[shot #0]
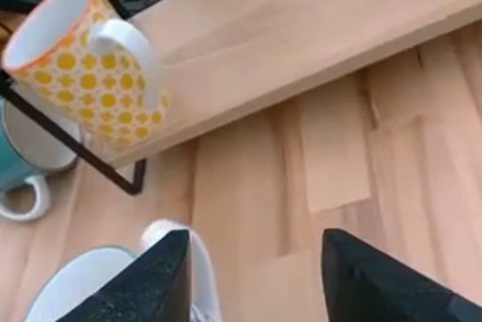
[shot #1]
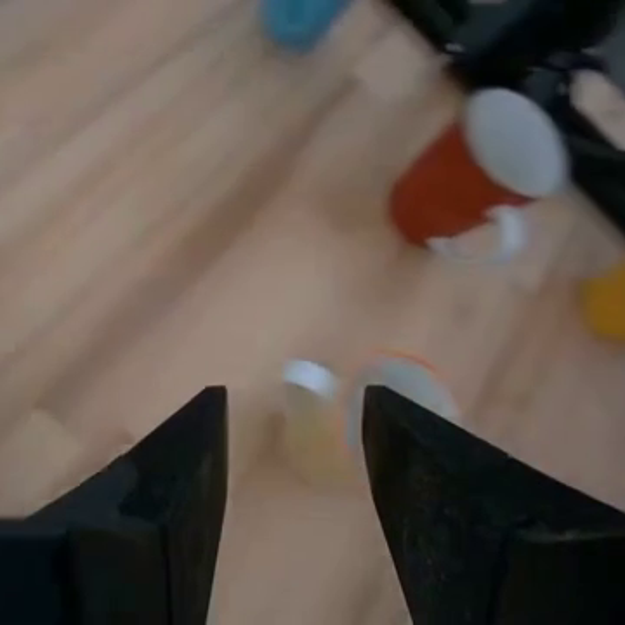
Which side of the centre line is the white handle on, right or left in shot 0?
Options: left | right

left

